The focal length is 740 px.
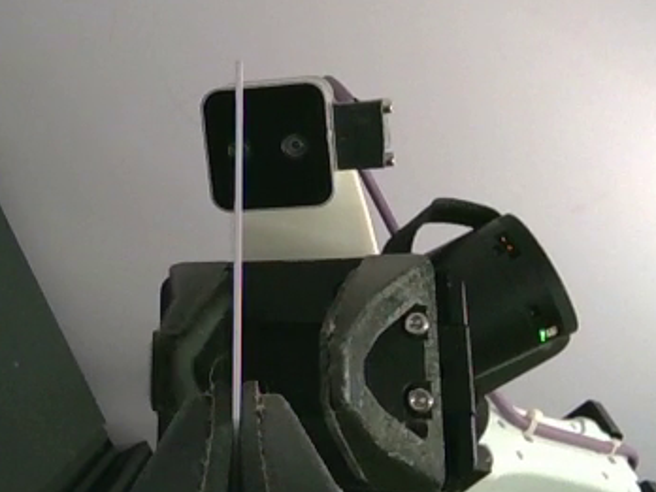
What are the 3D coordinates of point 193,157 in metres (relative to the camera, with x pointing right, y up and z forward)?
(-0.140, 0.092, 0.755)

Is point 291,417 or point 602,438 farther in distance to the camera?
point 602,438

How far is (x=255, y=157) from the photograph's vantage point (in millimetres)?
238

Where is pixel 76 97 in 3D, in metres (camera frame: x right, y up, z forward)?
(-0.267, 0.157, 0.750)

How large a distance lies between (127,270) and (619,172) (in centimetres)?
49.9

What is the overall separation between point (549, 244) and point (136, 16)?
478mm

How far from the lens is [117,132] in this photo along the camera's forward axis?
2.470ft

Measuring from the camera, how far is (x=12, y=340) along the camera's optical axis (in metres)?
0.600

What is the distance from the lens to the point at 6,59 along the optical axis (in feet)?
2.448

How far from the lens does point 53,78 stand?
0.748 meters

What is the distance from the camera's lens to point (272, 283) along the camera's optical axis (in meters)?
0.233

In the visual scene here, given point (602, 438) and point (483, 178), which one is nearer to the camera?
point (602, 438)

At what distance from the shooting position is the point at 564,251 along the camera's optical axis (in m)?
0.760

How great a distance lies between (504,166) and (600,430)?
1.005 feet

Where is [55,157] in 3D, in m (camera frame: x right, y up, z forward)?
(-0.289, 0.093, 0.753)

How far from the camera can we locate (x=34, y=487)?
538 mm

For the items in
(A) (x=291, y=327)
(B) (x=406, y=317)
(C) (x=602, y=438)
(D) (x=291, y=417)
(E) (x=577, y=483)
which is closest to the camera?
(D) (x=291, y=417)

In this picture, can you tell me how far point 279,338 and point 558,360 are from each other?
583 millimetres

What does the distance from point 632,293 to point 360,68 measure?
34.1cm

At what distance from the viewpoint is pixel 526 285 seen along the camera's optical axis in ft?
0.989

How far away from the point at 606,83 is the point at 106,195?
512mm

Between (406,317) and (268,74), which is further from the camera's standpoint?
(268,74)

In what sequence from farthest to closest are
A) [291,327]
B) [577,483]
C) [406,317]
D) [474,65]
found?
[474,65]
[577,483]
[291,327]
[406,317]
